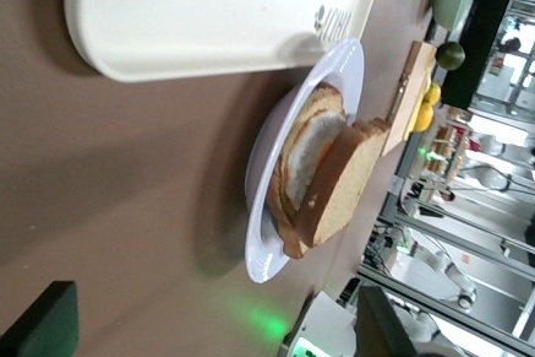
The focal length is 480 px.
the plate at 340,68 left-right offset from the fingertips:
right: 0.087 meters
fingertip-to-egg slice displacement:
right: 0.069 meters; up: 0.042 meters; forward: 0.235 meters
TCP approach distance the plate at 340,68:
0.244 meters
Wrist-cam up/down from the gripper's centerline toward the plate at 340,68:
up
